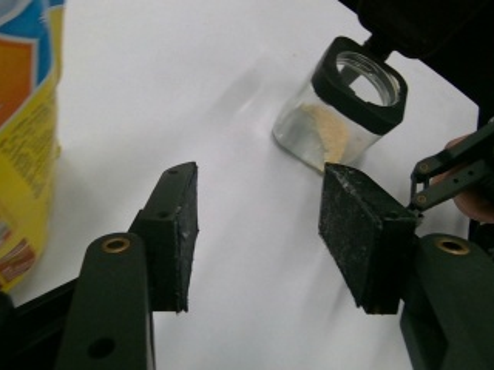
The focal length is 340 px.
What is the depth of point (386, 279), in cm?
7.7
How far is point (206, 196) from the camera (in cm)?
24.9
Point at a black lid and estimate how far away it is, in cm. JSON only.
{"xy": [375, 117], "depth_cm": 23.9}
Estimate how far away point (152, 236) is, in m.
0.08
